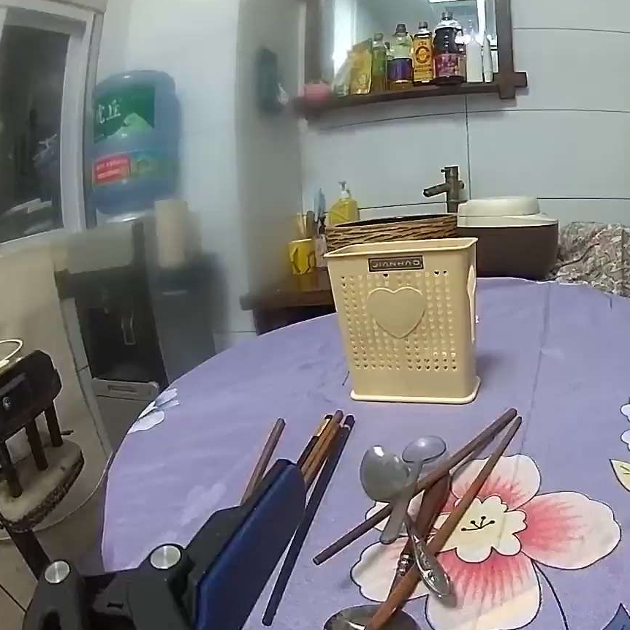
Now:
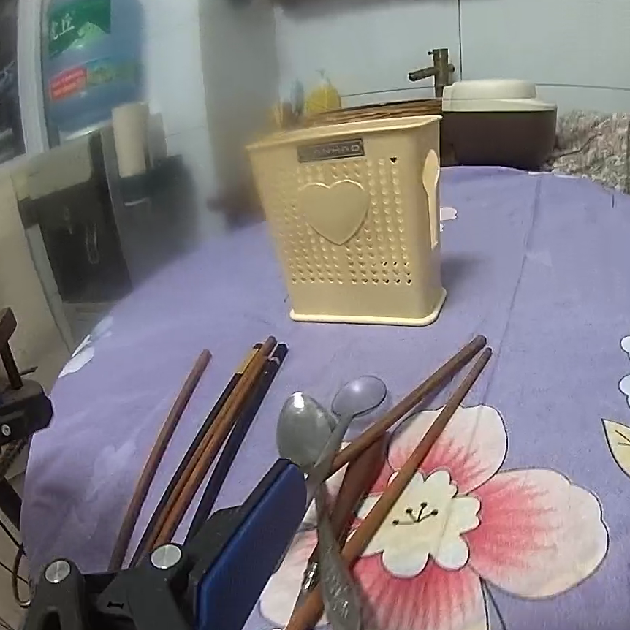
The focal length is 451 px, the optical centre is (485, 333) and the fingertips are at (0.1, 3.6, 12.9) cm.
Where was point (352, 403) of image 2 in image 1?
[420, 454]
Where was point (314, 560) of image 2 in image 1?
[406, 554]
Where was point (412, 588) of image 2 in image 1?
[481, 569]
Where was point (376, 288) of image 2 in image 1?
[427, 373]
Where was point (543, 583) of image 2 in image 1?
[576, 560]
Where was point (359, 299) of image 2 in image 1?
[412, 382]
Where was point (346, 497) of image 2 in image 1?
[425, 515]
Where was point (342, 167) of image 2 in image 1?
[405, 276]
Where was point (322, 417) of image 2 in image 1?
[399, 462]
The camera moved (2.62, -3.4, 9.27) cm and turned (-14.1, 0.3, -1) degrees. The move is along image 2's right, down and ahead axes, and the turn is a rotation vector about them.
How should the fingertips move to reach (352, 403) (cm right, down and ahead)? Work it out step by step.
Same point in image 1: (420, 454)
Lens distortion: small
Corrected for the turn = (420, 454) rotated by (14.1, -0.3, 1) degrees = (419, 339)
Parallax in x = 419 - 352 = 67 px
Pixels from centre = 419 - 485 = -66 px
Depth = (focal length * move right - pixels from centre * move ahead) / parallax = (451 * 2.62 - (-66) * 9.27) / 67 = (1181.62 - (-611.82)) / 67 = 1793.44 / 67 = 26.8 cm
Right of the camera ~ -8.2 cm
Down from the camera ~ 4.3 cm
From the fingertips = (right, down, depth) - fingertips = (-8.2, 4.3, 26.8) - (0.1, 3.6, 12.9) = (-8.3, 0.7, 13.9) cm
Between the fingers? no
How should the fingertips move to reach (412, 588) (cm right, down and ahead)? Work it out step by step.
Same point in image 1: (481, 569)
Lens distortion: significant, but it mostly cancels in the depth
Corrected for the turn = (481, 569) rotated by (14.1, -0.3, 1) degrees = (476, 441)
Parallax in y = 441 - 588 = -147 px
Pixels from centre = 441 - 333 = 108 px
Depth = (focal length * move down - pixels from centre * move ahead) / parallax = (451 * (-3.4) - 108 * 9.27) / (-147) = (-1533.4 - 1001.16) / (-147) = -2534.56 / (-147) = 17.2 cm
Right of the camera ~ -3.2 cm
Down from the camera ~ 11.1 cm
From the fingertips = (right, down, depth) - fingertips = (-3.2, 11.1, 17.2) - (0.1, 3.6, 12.9) = (-3.3, 7.5, 4.3) cm
Between the fingers? no
